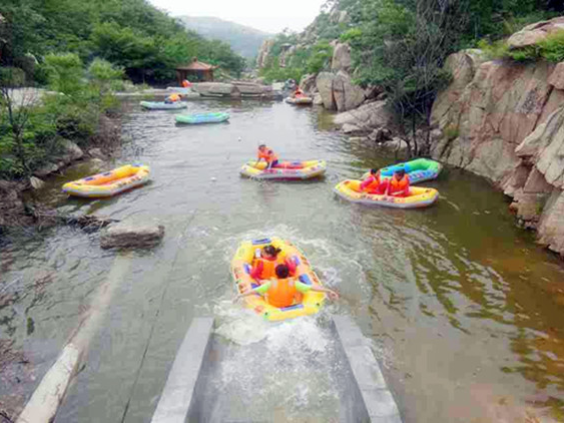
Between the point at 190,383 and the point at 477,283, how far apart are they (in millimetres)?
5684

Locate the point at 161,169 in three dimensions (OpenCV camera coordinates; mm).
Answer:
(-4439, -1540, 14798)

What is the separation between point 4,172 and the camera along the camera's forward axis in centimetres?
1109

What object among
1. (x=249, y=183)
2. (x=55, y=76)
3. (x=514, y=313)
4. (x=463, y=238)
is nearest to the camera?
(x=514, y=313)

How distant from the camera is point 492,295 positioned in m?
7.05

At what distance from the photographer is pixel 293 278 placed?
21.7 ft

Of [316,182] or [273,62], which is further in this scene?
[273,62]

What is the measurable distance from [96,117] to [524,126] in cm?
1588

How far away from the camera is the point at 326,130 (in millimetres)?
22132

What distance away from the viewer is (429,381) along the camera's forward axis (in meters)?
5.25

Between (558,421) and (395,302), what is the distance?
2.90 metres

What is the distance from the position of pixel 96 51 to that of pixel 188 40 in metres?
15.4

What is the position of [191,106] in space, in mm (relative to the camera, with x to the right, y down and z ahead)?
(-6858, -8001, 30417)

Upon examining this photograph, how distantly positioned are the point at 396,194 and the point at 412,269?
3.69 m

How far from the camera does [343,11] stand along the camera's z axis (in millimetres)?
60619

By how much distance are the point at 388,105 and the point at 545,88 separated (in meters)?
7.89

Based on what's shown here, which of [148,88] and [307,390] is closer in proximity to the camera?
[307,390]

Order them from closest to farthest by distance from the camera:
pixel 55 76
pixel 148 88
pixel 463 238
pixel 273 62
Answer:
pixel 463 238 < pixel 55 76 < pixel 148 88 < pixel 273 62

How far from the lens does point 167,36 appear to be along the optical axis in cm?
4696

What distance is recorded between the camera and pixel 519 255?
27.1 ft

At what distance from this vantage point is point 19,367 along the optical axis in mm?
5558

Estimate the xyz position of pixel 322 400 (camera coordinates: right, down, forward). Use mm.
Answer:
(506, 2365, 4912)

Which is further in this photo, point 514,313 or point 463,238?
point 463,238
